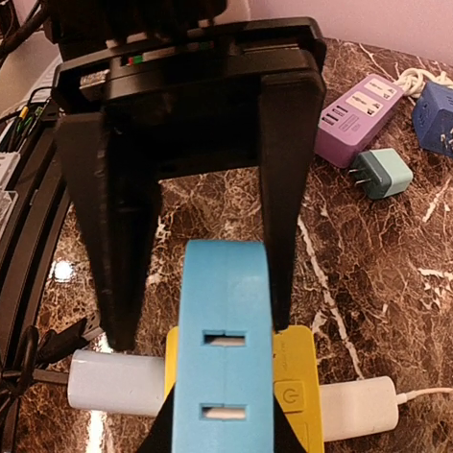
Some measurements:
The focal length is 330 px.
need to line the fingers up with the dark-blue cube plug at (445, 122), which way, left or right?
right
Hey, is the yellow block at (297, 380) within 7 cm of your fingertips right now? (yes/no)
yes
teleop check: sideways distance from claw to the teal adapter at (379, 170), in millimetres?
right: 137 mm
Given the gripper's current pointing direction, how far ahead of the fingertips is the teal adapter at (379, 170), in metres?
0.195 m
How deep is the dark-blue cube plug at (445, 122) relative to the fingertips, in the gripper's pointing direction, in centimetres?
24.3 cm
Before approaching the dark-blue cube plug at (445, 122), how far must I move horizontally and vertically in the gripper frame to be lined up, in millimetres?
right: 241 mm and up: 62 mm
